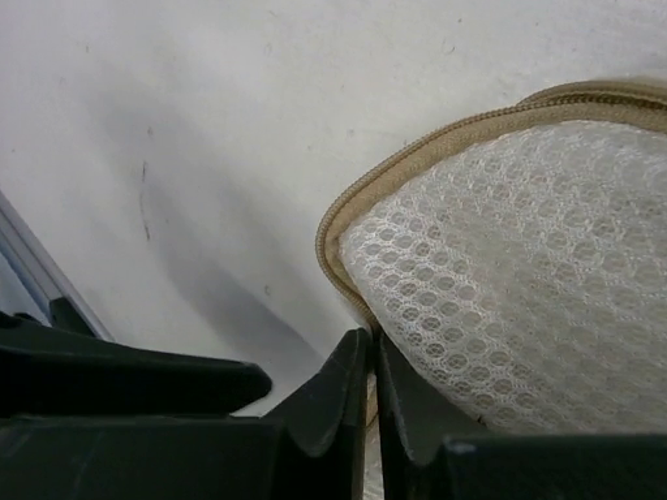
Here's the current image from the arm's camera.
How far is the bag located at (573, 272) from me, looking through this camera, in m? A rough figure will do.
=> 0.09 m
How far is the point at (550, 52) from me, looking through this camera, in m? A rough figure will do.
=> 0.10 m
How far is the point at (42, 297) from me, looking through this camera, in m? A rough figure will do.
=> 0.42 m
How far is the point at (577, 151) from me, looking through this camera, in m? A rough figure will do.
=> 0.09 m
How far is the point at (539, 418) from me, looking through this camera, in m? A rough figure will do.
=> 0.10 m
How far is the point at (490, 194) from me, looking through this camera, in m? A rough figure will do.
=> 0.11 m
